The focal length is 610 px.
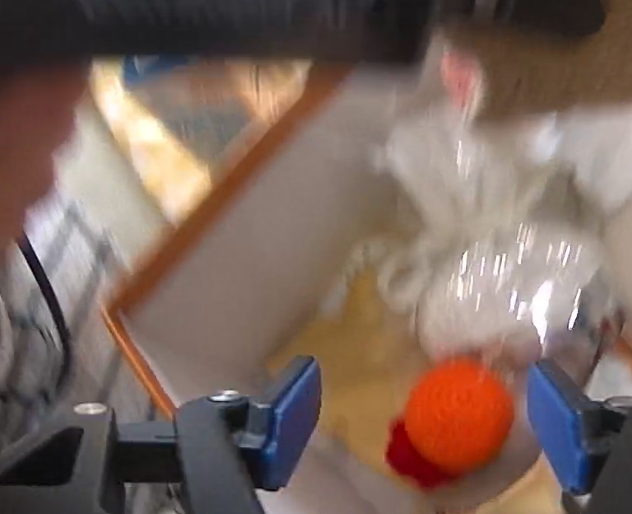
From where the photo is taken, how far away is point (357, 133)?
268 mm

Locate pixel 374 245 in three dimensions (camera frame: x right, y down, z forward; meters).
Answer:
(0.029, -0.006, 0.306)

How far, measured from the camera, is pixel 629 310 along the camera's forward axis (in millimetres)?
238

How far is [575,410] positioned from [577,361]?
0.539ft

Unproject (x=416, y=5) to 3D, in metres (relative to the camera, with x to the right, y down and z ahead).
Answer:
(0.017, -0.045, 0.103)

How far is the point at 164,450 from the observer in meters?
0.09

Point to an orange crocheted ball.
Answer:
(459, 414)

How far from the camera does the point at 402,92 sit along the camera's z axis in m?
0.26

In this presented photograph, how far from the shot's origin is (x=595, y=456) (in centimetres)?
8.3

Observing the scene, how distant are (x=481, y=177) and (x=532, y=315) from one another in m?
0.07

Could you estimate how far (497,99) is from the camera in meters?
0.15

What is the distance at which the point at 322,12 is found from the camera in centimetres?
9.9

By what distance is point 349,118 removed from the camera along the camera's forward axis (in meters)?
0.26

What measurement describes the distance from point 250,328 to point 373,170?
9.6cm
